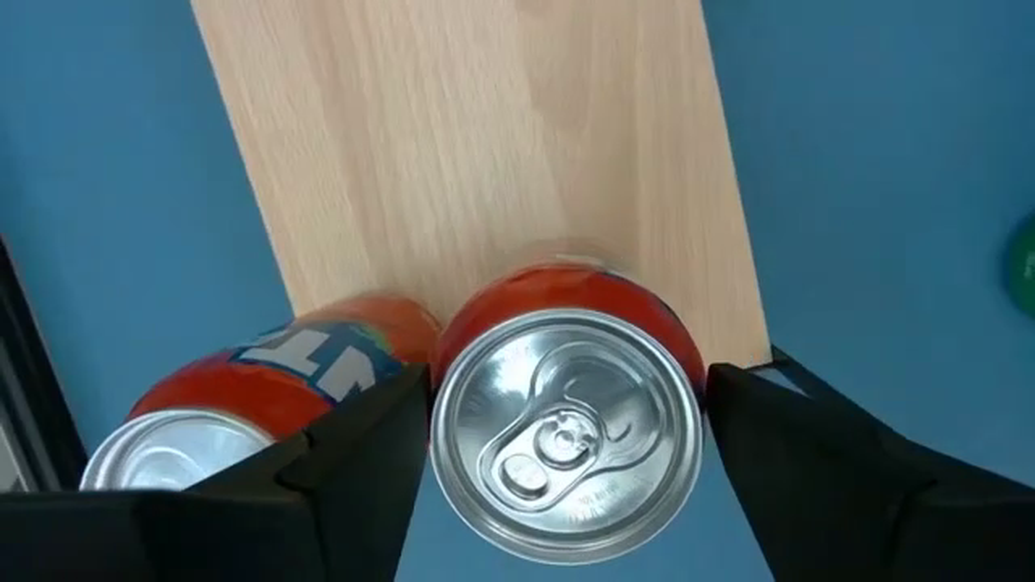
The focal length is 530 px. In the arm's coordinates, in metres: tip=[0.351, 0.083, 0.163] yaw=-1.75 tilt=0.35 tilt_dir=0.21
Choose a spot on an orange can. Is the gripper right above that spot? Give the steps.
Orange can: pixel (565, 424)
Going straight down, the gripper lands at: (570, 387)
Gap right in the image ≈ -0.002 m
Gap up in the image ≈ -0.007 m
Image right, in the arm's axes = (cos(yaw), sin(yaw)) = (cos(-1.75), sin(-1.75)) = (-0.178, -0.984)
Image up, in the arm's axes = (-sin(yaw), cos(yaw)) = (0.984, -0.178)
Move = gap right × image right + gap up × image up = -0.002 × (-0.178, -0.984) + (-0.007) × (0.984, -0.178) = (-0.007, 0.003) m
New position = tip + move = (0.351, 0.083) + (-0.007, 0.003) = (0.344, 0.086) m
Distance to move = √((-0.007)² + 0.003²) = 0.008 m
Lined up (within 0.02 m)? 0.008 < 0.02, so yes
